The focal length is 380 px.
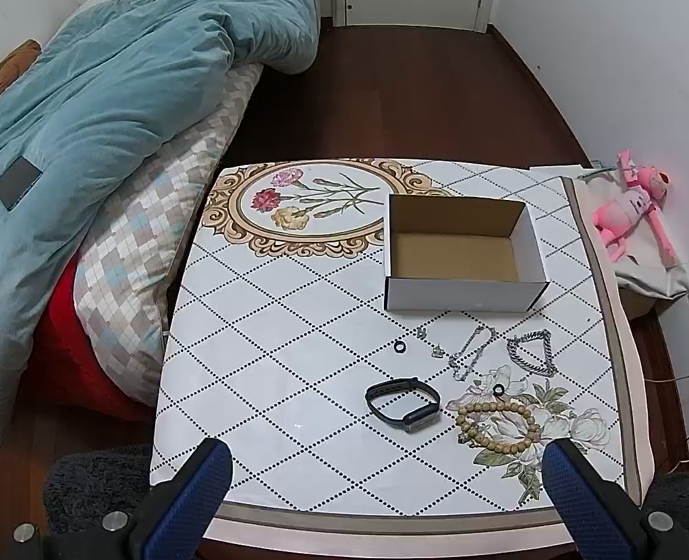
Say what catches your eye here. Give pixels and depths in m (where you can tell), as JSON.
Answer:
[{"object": "pink plush toy", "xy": [637, 208], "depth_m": 0.733}, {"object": "thin silver chain", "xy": [471, 351]}, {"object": "table", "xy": [271, 381], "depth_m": 0.396}, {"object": "small pendant", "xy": [435, 351], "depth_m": 0.400}, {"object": "thick silver chain", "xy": [533, 351]}, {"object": "wooden bead bracelet", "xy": [497, 428]}]

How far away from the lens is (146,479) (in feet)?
1.120

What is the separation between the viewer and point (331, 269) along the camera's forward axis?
0.467 meters

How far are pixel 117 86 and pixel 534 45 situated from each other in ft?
5.638

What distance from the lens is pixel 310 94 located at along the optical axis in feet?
4.858

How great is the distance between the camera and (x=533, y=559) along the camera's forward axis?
0.890ft

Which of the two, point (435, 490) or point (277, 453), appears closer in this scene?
point (435, 490)

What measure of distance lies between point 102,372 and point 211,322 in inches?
8.84

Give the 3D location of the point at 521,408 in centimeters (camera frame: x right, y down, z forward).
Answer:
(18.7, 13.4, 35.3)

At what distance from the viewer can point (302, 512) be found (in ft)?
1.052

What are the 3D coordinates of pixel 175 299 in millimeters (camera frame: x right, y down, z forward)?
(-255, 22, 527)

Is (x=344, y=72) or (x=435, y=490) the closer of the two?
(x=435, y=490)

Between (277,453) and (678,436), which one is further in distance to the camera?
(678,436)

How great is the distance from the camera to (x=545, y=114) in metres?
1.378

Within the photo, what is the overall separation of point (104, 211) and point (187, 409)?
0.344m

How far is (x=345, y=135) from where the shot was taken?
1308mm

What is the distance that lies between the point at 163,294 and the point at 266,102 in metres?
1.241

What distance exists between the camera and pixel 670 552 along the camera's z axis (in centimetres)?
3.8
